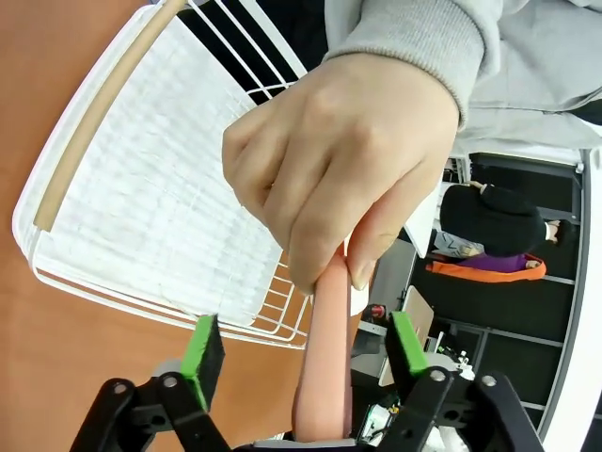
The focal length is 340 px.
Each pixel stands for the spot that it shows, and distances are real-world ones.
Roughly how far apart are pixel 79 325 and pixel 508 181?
16.286 feet

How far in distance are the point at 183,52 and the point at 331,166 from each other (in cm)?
34.3

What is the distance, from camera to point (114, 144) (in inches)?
13.04

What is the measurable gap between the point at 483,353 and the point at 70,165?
4734mm

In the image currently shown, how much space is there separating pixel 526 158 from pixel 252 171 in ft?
16.485

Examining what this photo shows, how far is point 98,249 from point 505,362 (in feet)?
15.339

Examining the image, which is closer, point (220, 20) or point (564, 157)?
point (220, 20)

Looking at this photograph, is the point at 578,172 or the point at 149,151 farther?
the point at 578,172

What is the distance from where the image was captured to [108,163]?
0.330 metres

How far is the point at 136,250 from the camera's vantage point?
1.239ft

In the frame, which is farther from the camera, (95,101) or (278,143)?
(95,101)

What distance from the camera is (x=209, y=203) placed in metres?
0.464

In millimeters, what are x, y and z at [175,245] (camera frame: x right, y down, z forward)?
(-163, 18, 426)

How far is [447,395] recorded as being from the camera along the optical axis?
9.8 centimetres

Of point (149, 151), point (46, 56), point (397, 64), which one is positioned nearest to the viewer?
point (397, 64)

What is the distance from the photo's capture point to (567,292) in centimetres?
335.9

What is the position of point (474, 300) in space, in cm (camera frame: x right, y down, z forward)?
(232.0, 92.2, 407.1)

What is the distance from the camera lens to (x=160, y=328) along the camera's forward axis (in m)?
0.421

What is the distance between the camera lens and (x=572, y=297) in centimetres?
330.3

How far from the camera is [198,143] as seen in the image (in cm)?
43.2

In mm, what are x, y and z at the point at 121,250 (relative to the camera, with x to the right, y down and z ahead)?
(-207, 23, 359)

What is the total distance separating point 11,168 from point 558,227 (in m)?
2.454

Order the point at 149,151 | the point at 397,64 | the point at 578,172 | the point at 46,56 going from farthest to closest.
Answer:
the point at 578,172 → the point at 149,151 → the point at 46,56 → the point at 397,64
